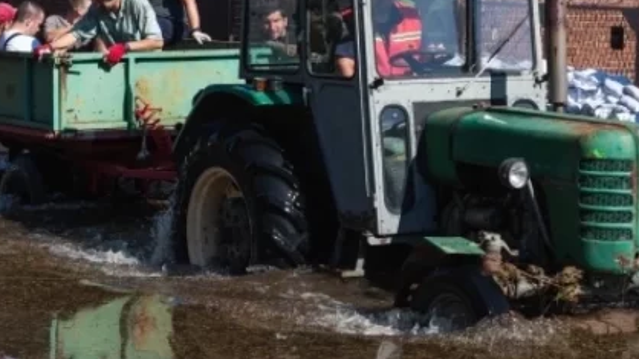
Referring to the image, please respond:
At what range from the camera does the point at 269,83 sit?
967cm

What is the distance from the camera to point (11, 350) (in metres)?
8.12

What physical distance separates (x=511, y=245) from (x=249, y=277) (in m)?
1.65

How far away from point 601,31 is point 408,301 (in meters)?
11.5

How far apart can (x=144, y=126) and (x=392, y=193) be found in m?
3.37

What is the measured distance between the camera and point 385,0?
9094 millimetres

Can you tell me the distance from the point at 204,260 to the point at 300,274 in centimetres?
92

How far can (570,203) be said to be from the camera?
829 cm

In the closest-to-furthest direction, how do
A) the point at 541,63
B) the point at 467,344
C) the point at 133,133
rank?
the point at 467,344
the point at 541,63
the point at 133,133

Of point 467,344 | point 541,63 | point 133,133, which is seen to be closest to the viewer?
point 467,344

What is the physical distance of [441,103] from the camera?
9145 millimetres

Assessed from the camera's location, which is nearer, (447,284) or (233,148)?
(447,284)

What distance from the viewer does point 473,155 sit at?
867 centimetres

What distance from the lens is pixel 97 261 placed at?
10.6 meters

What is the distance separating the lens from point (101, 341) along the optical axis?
835 centimetres

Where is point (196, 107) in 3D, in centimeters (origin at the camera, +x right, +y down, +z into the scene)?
(-68, -40, 1014)

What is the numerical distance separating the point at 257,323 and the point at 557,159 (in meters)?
1.62

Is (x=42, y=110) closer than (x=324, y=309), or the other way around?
(x=324, y=309)

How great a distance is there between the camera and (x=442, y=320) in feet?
27.1

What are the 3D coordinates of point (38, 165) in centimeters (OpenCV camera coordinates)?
(-197, -10, 1285)

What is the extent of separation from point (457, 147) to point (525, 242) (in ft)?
1.90

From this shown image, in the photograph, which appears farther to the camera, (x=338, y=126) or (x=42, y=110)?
(x=42, y=110)

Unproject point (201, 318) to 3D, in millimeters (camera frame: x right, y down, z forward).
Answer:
(-570, 669, 8840)
